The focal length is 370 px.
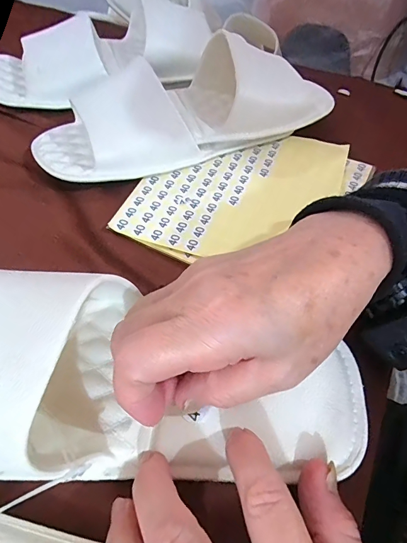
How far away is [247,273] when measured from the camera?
0.157 meters

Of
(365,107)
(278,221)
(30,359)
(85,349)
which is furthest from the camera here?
(365,107)

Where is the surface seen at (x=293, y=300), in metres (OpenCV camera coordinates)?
(0.036, 0.012, 0.148)

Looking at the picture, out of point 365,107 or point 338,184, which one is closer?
point 338,184

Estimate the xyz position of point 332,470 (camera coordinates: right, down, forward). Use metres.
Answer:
(0.057, 0.089, 0.164)

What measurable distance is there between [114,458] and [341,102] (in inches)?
16.11

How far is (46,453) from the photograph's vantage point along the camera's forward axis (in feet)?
0.584

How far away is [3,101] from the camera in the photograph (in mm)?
362

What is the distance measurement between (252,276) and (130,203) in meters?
0.165

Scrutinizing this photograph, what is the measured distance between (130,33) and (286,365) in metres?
0.424

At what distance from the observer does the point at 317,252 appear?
16.6 cm

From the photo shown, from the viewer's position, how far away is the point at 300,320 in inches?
5.83

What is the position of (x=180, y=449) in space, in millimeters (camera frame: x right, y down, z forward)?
(-11, 86, 179)

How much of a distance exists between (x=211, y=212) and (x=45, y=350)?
17.1 cm

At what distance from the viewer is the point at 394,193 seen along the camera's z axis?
0.205 meters

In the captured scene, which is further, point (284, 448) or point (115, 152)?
point (115, 152)

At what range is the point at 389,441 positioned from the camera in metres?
0.374

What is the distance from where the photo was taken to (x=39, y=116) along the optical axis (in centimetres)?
36.8

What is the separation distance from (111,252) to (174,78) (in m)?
0.221

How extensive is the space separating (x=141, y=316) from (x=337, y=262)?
90 mm

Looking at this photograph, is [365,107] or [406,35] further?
[406,35]

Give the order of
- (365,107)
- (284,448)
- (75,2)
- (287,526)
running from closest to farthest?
(287,526)
(284,448)
(365,107)
(75,2)

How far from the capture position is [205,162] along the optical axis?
1.063 feet
